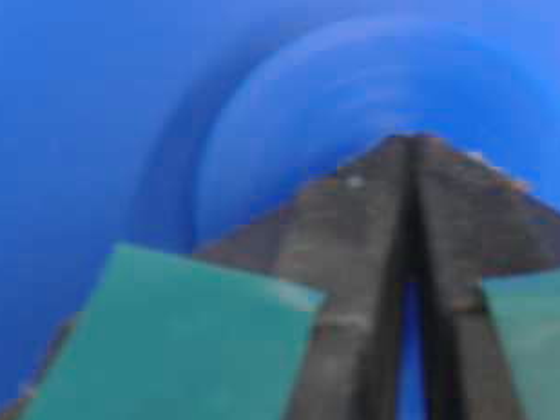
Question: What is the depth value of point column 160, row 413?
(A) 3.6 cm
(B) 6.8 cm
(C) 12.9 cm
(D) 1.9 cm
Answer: (B)

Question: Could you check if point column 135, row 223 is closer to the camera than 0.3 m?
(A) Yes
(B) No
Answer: (A)

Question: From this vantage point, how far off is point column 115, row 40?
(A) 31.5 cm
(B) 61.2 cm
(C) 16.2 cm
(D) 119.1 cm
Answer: (C)

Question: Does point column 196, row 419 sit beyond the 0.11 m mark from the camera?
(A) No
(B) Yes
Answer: (A)

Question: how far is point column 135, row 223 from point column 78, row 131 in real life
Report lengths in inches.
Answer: 0.6 in

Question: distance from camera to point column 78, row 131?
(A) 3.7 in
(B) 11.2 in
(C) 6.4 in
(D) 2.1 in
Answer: (C)

